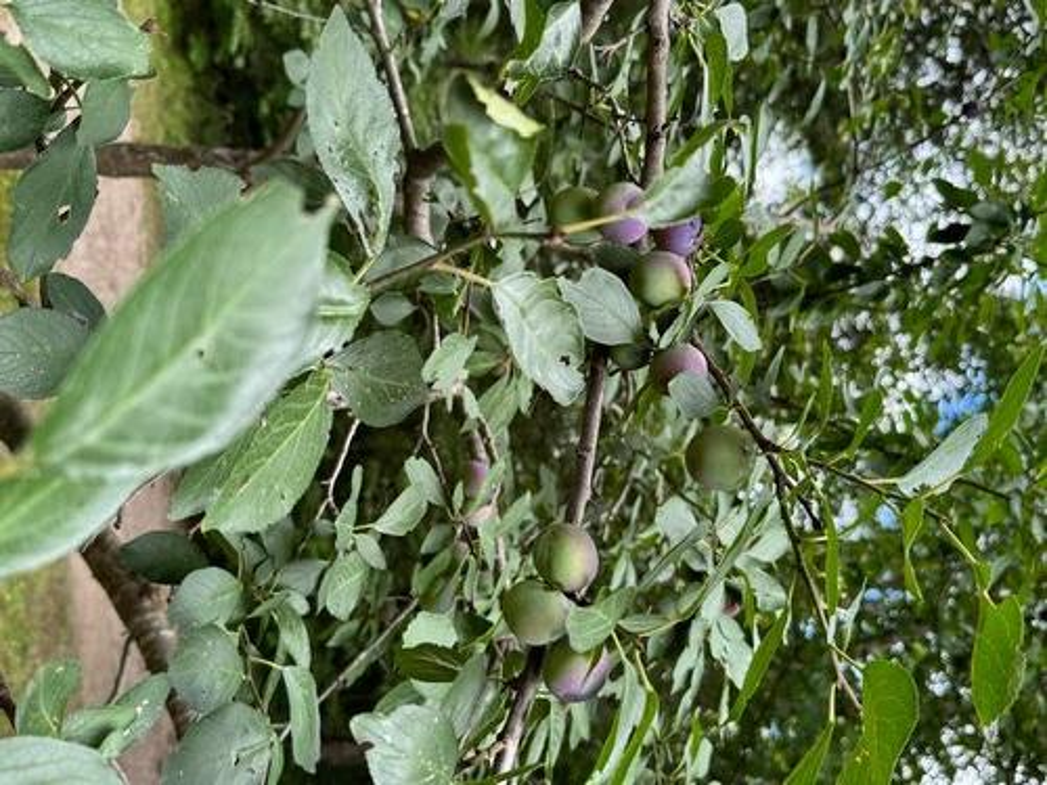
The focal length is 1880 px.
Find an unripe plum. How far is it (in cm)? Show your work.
Position in the image: (574, 673)
Edge pixels: (543, 670), (608, 673)
Size in the image = sqrt((608 - 543)^2 + (673 - 670)^2) = 65 px
Real size ≈ 2.4 cm
Distance = focal length * real size / size in the image = 1880 * 2.4 / 65 = 69.4 cm
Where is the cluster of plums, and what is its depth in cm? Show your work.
Position in the image: (553, 608)
Edge pixels: (549, 526), (566, 702)
Size in the image = sqrt((566 - 549)^2 + (702 - 526)^2) = 177 px
Real size ≈ 6.6 cm
Distance = focal length * real size / size in the image = 1880 * 6.6 / 177 = 70.1 cm
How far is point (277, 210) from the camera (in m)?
0.40
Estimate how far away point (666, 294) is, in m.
0.72
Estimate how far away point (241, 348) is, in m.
0.40
